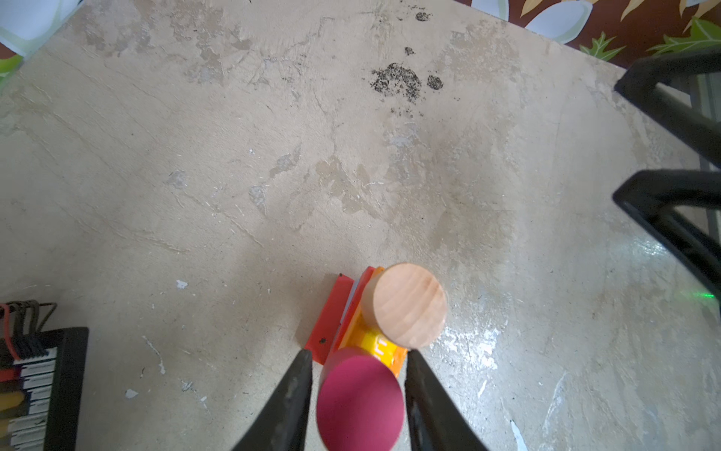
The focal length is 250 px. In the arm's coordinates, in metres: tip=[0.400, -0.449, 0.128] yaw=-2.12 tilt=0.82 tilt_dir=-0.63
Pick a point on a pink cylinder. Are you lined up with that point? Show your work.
Pink cylinder: pixel (359, 403)
Spot straight below the gripper: (356, 368)
Offset right in the picture ≈ 0.000 m
Offset up in the picture ≈ -0.008 m
Picture right, in the arm's axes = (cos(yaw), sin(yaw)) = (cos(-2.12), sin(-2.12)) = (-0.522, -0.853)
Picture up, in the arm's axes = (-sin(yaw), cos(yaw)) = (0.853, -0.522)
Move = offset right × picture right + offset up × picture up = 0.000 × (-0.522, -0.853) + (-0.008) × (0.853, -0.522) = (-0.007, 0.004) m
New position = tip + move = (0.400, -0.449) + (-0.007, 0.004) = (0.393, -0.445) m
Length of the move = √((-0.007)² + 0.004²) = 0.008 m
Lined up (within 0.02 m)? 0.008 < 0.02, so yes
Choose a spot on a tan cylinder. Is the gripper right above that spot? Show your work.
Tan cylinder: pixel (408, 305)
Spot straight below the gripper: (356, 368)
Offset right in the picture ≈ 0.019 m
Offset up in the picture ≈ 0.021 m
Picture right, in the arm's axes = (cos(yaw), sin(yaw)) = (cos(-2.12), sin(-2.12)) = (-0.522, -0.853)
Picture up, in the arm's axes = (-sin(yaw), cos(yaw)) = (0.853, -0.522)
Move = offset right × picture right + offset up × picture up = 0.019 × (-0.522, -0.853) + 0.021 × (0.853, -0.522) = (0.008, -0.027) m
New position = tip + move = (0.400, -0.449) + (0.008, -0.027) = (0.408, -0.476) m
Length of the move = √(0.008² + (-0.027)²) = 0.028 m
Lined up (within 0.02 m)? 0.028 ≥ 0.02, so no
